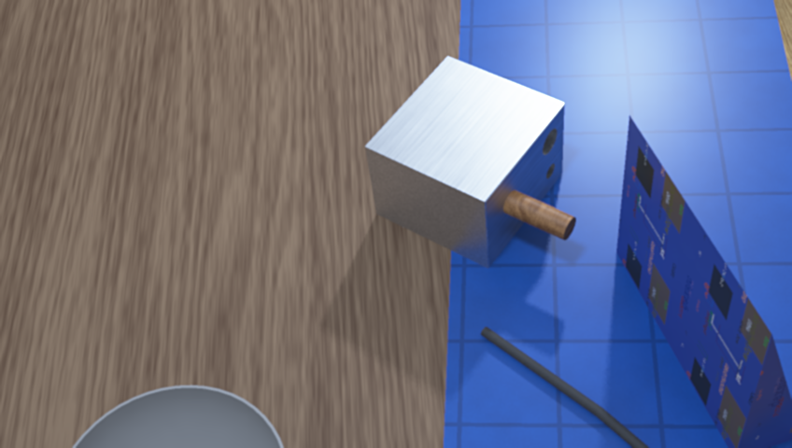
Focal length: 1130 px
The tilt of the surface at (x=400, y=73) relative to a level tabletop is 0°.
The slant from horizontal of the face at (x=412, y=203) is 90°.
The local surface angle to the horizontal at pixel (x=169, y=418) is 62°.
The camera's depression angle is 51°.
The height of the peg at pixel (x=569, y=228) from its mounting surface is 4 cm.
